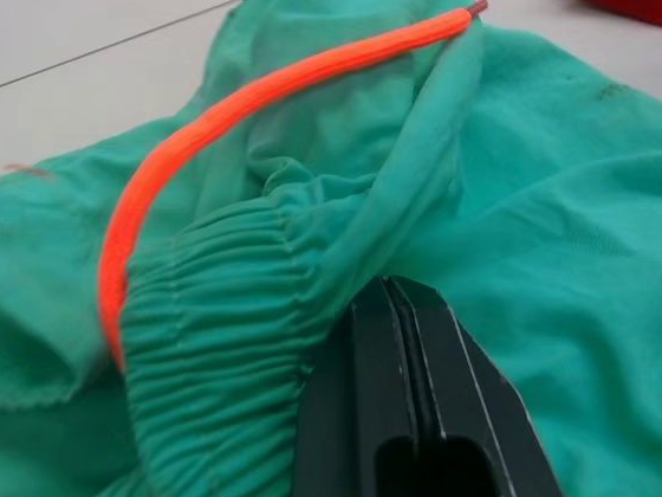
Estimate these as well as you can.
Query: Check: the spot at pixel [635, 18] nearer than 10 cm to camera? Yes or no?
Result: no
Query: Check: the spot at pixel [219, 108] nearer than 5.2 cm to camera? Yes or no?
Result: no
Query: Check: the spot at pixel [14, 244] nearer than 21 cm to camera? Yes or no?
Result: yes
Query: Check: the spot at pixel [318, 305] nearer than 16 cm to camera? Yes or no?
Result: yes
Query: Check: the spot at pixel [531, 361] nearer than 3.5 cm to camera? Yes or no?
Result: no
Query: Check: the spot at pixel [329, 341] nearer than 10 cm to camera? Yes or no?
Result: yes
